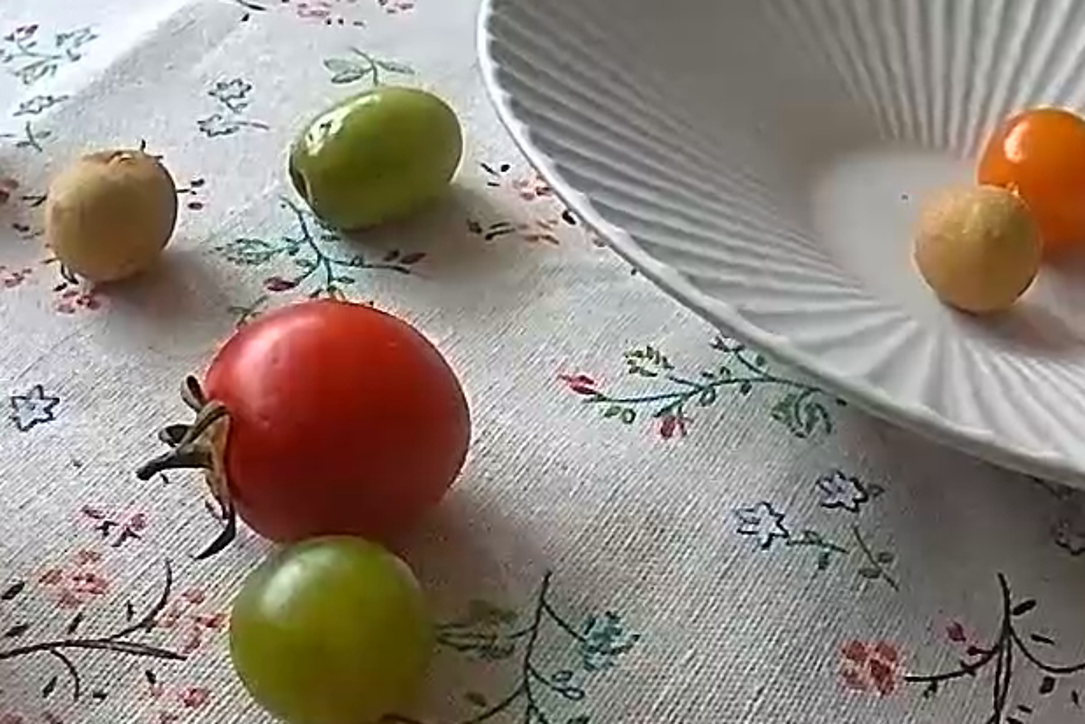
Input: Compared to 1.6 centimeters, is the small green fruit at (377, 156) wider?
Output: Yes.
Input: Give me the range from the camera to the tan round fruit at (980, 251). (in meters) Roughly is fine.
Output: Estimated at 0.22 meters.
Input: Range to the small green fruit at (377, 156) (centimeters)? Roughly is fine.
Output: 24 centimeters from the camera.
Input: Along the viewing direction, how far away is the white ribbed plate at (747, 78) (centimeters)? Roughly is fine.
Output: That's 27 centimeters.
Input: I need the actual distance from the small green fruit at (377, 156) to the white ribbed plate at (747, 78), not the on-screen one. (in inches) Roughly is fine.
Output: ~3 inches
